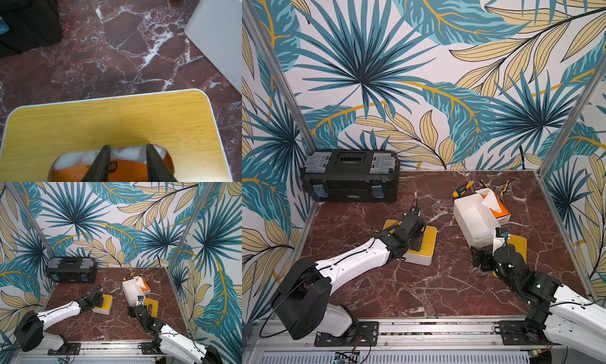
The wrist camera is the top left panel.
The orange pack at pixel [124, 171] lies roughly 2.2 cm from the fingertips.
